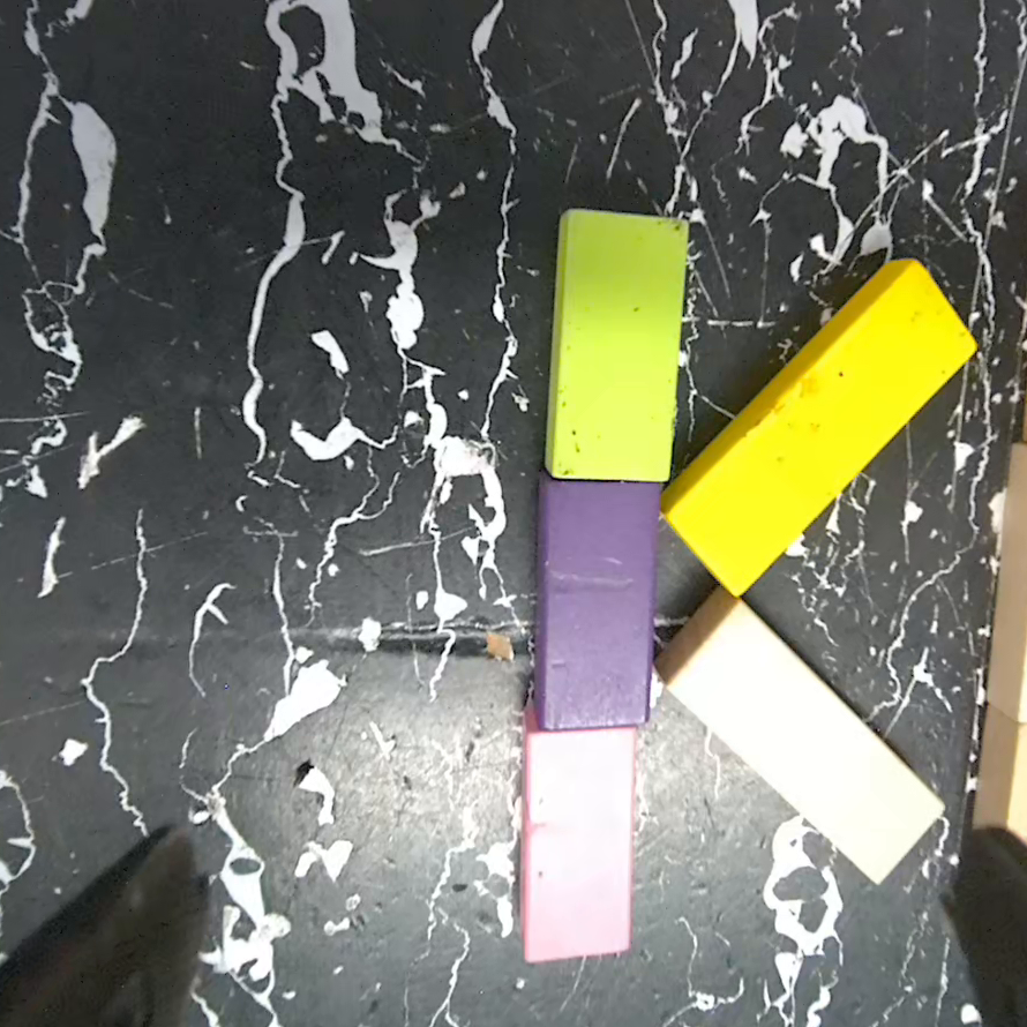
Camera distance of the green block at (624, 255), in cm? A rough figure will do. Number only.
19

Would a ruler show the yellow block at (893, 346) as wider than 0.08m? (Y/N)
N.

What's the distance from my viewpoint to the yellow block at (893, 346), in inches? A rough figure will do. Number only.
8

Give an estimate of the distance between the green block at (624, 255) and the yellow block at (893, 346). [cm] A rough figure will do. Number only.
7

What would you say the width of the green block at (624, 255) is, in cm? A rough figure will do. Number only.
3

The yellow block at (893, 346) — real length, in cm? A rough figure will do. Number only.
9

